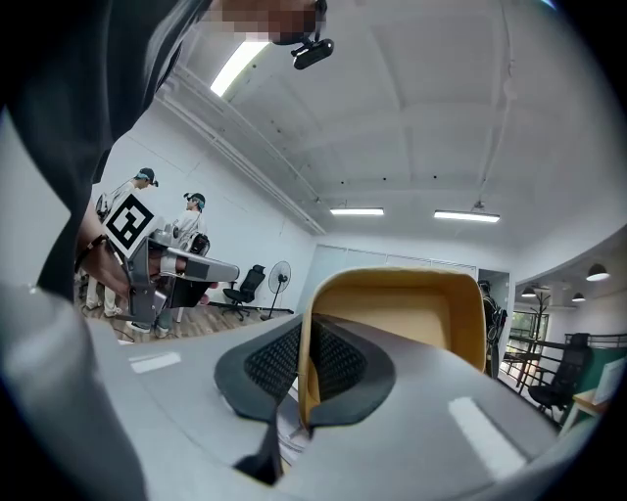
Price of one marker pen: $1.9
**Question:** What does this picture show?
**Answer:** A wide-angle view of a white-walled room shows a gripper with dark, textured jaws holding the edge of a yellow container, with people and office chairs in the background.

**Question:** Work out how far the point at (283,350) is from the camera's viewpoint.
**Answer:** 0.08 meters.

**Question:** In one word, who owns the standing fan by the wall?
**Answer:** Unknown

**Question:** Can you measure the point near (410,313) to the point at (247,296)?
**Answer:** 3.54 meters.

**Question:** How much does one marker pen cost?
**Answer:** One marker pen costs $1.9.

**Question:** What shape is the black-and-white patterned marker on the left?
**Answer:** The marker is square.

